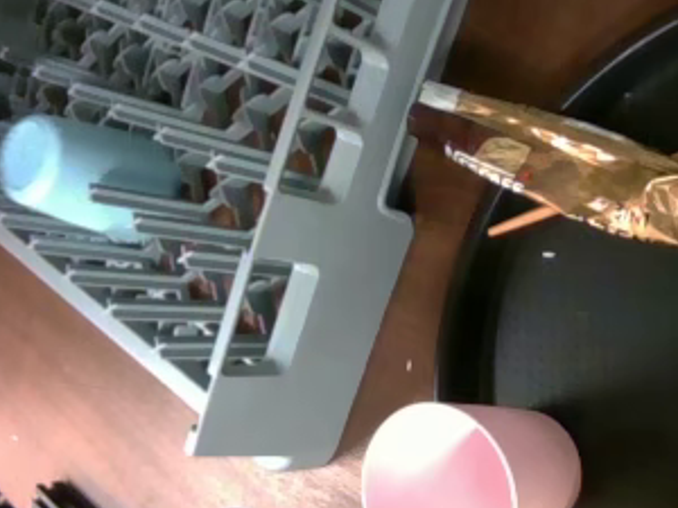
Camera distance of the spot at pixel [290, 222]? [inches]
14.3
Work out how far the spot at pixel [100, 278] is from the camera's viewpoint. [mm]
584
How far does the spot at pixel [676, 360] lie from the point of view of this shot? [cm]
30.7
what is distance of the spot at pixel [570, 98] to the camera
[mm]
340
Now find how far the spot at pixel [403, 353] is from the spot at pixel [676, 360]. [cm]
15.8
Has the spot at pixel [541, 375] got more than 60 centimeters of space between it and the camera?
No.
